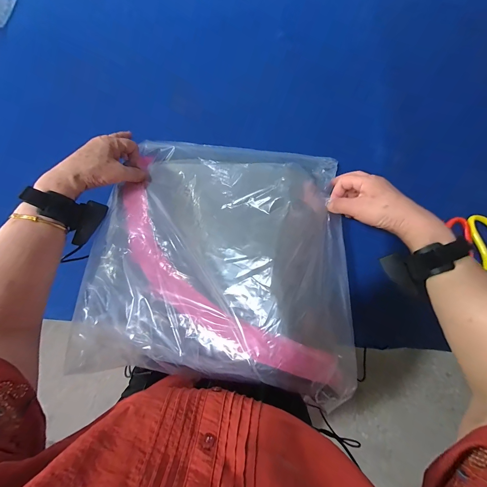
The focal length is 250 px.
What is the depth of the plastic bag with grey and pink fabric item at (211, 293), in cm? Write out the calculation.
Edges: (65, 359), (356, 359)
Real span ≈ 43.7 cm
Apparent span = 356 − 65 = 291 px
Depth = focal length × real span / apparent span = 250 × 43.7 / 291 = 37.5 cm
